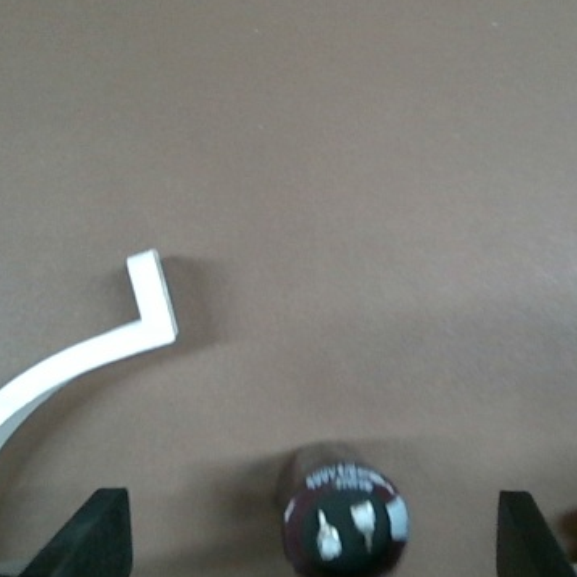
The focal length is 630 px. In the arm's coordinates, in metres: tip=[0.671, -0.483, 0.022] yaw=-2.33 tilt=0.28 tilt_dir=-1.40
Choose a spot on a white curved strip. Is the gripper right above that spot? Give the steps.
White curved strip: at (12, 413)
Spot straight below the gripper: (313, 526)
Offset right in the picture ≈ -0.076 m
Offset up in the picture ≈ 0.031 m
Picture right, in the arm's axes = (cos(yaw), sin(yaw)) = (cos(-2.33), sin(-2.33)) = (-0.688, -0.725)
Picture up, in the arm's axes = (-sin(yaw), cos(yaw)) = (0.725, -0.688)
Move = offset right × picture right + offset up × picture up = -0.076 × (-0.688, -0.725) + 0.031 × (0.725, -0.688) = (0.075, 0.034) m
Goal = tip + move = (0.671, -0.483) + (0.075, 0.034) = (0.746, -0.449) m
Distance to move = √(0.075² + 0.034²) = 0.082 m
Lined up (within 0.02 m)? 0.082 ≥ 0.02, so no
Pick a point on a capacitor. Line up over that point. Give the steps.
Capacitor: at (345, 513)
Spot straight below the gripper: (313, 526)
Offset right in the picture ≈ 0.004 m
Offset up in the picture ≈ 0.009 m
Picture right, in the arm's axes = (cos(yaw), sin(yaw)) = (cos(-2.33), sin(-2.33)) = (-0.688, -0.725)
Picture up, in the arm's axes = (-sin(yaw), cos(yaw)) = (0.725, -0.688)
Move = offset right × picture right + offset up × picture up = 0.004 × (-0.688, -0.725) + 0.009 × (0.725, -0.688) = (0.004, -0.009) m
Goal = tip + move = (0.671, -0.483) + (0.004, -0.009) = (0.675, -0.492) m
Distance to move = √(0.004² + (-0.009)²) = 0.010 m
Lined up to begin with (within 0.02 m)? 0.010 < 0.02, so yes
